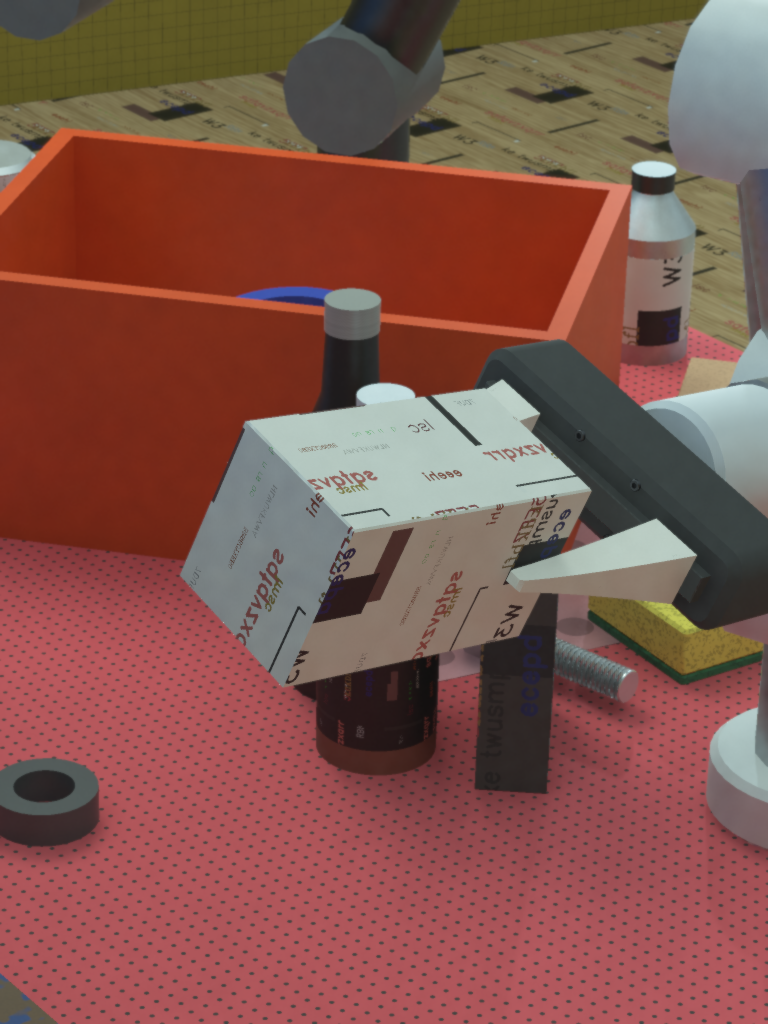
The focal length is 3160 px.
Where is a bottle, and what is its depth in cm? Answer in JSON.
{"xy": [657, 269], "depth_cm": 215.3}
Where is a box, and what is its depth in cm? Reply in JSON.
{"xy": [380, 532], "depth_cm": 114.3}
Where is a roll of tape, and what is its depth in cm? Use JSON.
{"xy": [47, 817], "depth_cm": 161.2}
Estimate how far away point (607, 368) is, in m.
2.00
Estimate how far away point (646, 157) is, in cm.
465.6
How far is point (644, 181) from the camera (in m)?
2.14
